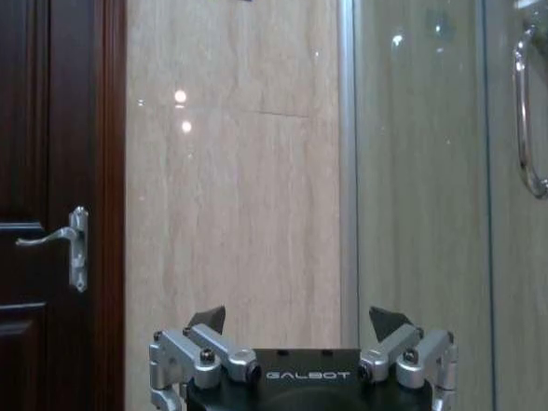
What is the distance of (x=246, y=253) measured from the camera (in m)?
0.73

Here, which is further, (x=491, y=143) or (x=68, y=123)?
(x=68, y=123)

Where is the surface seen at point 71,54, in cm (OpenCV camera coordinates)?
(-48.9, -27.3, 75.8)

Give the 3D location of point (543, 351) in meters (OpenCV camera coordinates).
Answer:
(0.335, 0.136, 0.364)

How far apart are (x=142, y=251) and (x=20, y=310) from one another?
12.22 inches

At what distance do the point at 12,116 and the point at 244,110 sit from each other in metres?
0.53

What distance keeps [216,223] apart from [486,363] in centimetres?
54.7

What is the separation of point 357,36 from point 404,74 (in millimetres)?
188

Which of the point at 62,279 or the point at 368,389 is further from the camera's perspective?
the point at 62,279

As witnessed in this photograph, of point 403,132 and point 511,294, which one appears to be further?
point 403,132

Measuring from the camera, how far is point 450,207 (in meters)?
0.49

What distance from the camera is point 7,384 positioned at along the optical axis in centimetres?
70.0

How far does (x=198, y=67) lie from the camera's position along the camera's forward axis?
0.73 m

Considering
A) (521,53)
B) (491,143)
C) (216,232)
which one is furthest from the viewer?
(216,232)

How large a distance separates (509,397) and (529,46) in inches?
13.56

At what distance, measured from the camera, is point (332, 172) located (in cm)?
79.6

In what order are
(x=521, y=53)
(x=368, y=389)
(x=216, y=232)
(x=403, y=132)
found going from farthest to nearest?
(x=216, y=232) → (x=403, y=132) → (x=521, y=53) → (x=368, y=389)

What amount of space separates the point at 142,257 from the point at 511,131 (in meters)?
0.69

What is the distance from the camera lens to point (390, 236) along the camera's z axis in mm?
647

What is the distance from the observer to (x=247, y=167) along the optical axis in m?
0.74

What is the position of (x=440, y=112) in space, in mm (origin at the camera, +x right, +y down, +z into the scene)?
(289, -121, 523)

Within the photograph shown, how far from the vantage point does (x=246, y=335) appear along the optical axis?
72.3 cm

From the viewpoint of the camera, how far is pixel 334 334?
0.77 metres
